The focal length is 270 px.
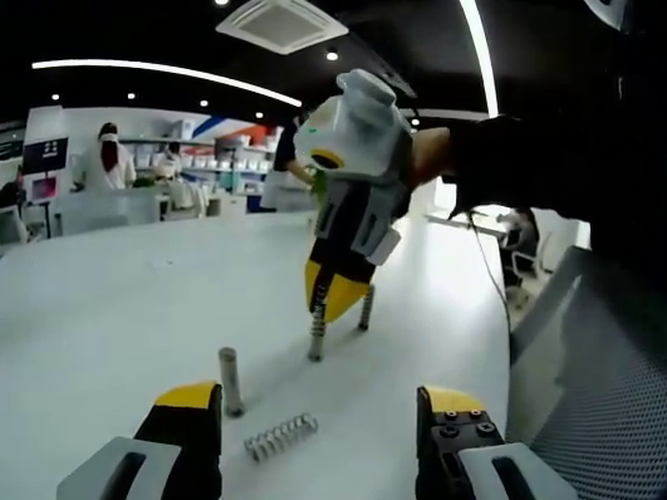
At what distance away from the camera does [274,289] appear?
41.2 centimetres

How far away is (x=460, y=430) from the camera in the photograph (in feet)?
0.219

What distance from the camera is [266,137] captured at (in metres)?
5.271

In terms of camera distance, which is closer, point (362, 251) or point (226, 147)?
point (362, 251)

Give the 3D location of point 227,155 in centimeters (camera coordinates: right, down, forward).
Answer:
(-196.1, -180.2, 447.4)

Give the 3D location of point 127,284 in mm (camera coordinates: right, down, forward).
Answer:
(-345, 54, 343)

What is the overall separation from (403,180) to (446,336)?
8.57 inches

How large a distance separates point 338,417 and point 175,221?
1.111 m

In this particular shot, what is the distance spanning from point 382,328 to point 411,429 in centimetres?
16.4

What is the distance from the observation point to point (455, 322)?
1.159 ft

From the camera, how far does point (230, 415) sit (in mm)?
159

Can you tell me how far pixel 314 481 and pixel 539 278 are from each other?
3990 millimetres

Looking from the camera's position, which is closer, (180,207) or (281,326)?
(281,326)

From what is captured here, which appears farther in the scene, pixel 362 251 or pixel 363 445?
pixel 362 251

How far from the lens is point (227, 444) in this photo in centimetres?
13.2

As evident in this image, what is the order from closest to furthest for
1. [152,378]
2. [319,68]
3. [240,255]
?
[152,378] → [240,255] → [319,68]

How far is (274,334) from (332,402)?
0.118 metres

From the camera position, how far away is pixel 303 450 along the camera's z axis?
0.456 feet

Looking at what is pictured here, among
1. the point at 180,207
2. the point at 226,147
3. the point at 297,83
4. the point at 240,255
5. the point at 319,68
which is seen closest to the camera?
the point at 240,255

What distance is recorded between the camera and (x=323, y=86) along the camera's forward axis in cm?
393.1

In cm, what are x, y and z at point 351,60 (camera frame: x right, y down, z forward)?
(26.8, -267.2, 304.0)

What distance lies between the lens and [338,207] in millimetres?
242

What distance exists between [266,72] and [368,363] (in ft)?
14.519
